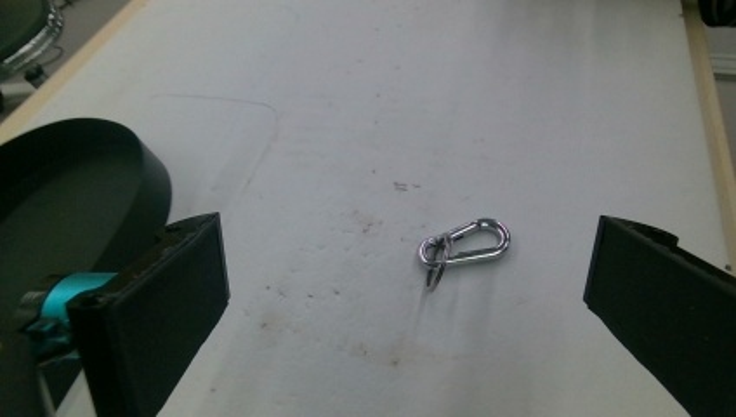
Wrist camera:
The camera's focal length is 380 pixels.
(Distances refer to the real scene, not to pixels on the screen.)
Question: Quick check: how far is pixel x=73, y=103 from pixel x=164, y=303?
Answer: approx 37.0 centimeters

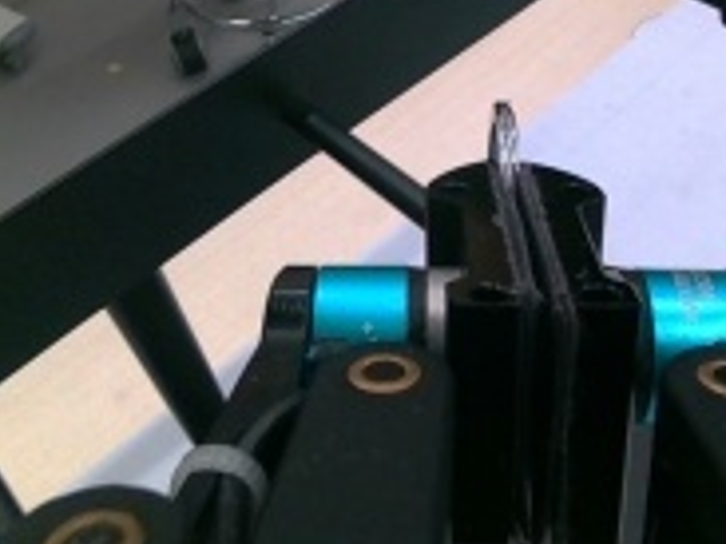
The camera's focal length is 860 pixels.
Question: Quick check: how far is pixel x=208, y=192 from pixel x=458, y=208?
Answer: approx 5.1 centimeters

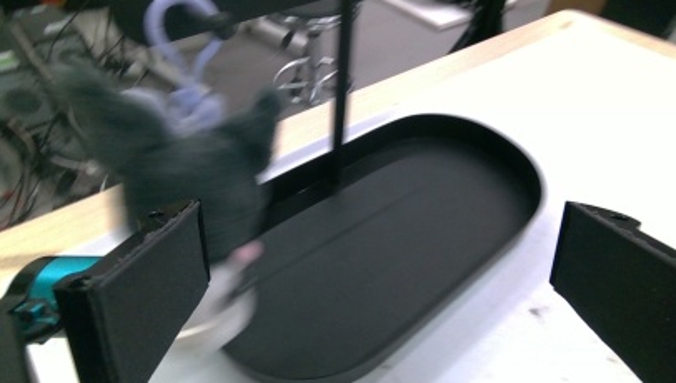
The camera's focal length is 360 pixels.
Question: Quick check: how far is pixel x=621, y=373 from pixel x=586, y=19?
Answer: approx 65.4 centimeters

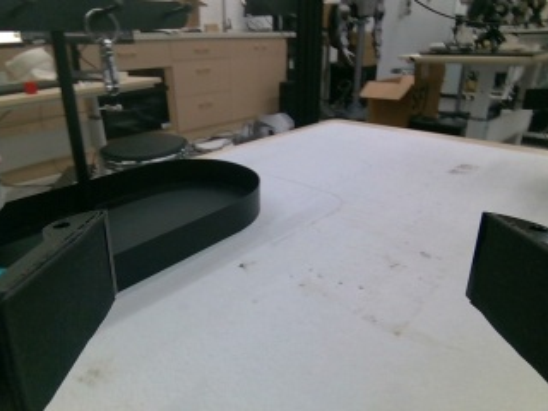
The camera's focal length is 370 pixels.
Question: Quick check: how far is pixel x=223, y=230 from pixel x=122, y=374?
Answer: approx 14.9 centimeters

